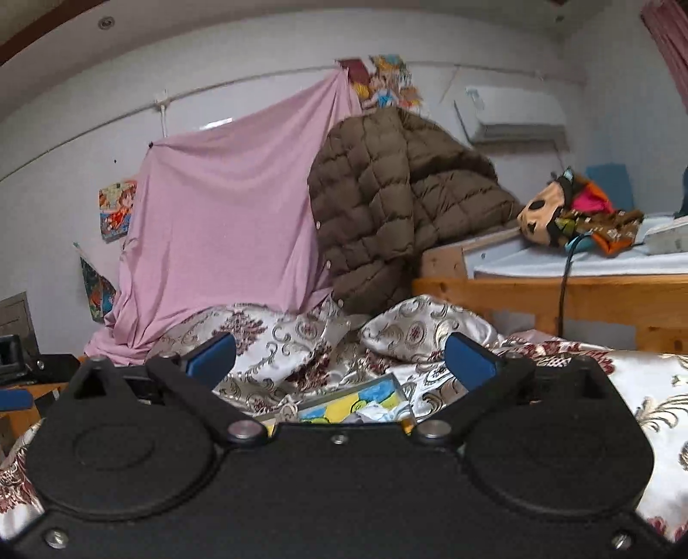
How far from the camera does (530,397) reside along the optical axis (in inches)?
2.99

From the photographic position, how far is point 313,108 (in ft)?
4.656

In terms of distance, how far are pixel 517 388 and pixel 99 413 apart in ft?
0.339

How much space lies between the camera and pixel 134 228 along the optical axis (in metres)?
1.178

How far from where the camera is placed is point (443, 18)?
1776 mm

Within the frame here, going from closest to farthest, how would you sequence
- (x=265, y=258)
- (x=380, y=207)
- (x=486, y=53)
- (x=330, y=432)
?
(x=330, y=432) < (x=380, y=207) < (x=265, y=258) < (x=486, y=53)

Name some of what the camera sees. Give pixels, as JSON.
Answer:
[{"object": "tray", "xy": [366, 398]}, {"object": "white cloth", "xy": [379, 415]}]

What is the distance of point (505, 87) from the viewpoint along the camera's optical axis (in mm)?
1807

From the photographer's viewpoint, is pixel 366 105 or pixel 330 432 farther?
pixel 366 105

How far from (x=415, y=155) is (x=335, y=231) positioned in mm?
391

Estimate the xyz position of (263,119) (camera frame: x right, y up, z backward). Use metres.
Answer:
(-0.397, 0.705, -1.369)

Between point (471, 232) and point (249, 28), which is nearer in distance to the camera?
point (471, 232)

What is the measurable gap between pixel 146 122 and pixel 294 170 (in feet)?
3.103

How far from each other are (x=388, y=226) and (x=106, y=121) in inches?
67.77

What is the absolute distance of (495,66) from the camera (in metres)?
1.831

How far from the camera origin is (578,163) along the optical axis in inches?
75.68

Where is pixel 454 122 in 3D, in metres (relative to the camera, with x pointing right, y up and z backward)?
(0.627, 0.844, -1.648)

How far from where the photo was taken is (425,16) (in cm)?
174.5
